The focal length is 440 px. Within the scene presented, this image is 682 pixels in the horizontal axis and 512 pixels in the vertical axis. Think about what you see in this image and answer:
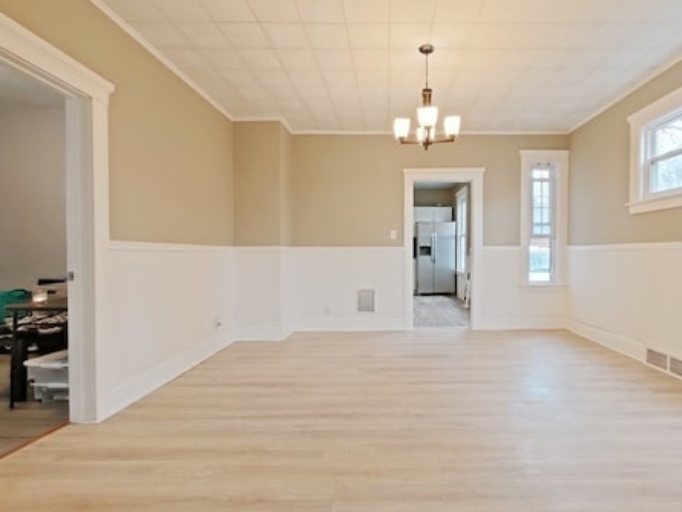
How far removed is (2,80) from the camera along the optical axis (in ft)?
14.7

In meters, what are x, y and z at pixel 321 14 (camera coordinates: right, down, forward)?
(-0.12, -1.59, 2.94)

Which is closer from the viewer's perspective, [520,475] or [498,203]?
[520,475]

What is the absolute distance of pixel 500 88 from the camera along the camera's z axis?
4.11 m

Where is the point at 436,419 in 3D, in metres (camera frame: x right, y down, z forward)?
(0.60, 1.02, 2.70)

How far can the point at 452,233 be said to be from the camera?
999 centimetres

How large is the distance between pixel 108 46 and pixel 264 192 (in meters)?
2.50

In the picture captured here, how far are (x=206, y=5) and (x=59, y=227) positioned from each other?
3569 millimetres

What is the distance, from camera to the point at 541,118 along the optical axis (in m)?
5.03

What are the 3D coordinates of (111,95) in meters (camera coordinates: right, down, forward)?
(-1.48, -1.05, 3.08)

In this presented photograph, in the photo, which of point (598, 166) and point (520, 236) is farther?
point (520, 236)

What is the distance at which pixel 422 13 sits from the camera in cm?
284

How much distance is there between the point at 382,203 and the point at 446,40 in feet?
9.21

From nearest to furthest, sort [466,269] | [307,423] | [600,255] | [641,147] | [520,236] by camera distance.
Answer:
1. [307,423]
2. [641,147]
3. [600,255]
4. [520,236]
5. [466,269]

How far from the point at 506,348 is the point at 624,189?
2052 millimetres

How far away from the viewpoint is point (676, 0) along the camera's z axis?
255 cm

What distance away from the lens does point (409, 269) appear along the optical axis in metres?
5.86

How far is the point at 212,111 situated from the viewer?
4.81 metres

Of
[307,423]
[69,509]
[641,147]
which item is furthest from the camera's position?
[641,147]

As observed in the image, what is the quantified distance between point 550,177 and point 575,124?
0.74 metres

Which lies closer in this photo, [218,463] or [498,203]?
[218,463]

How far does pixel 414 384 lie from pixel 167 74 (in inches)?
127

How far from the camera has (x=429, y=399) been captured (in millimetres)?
3065
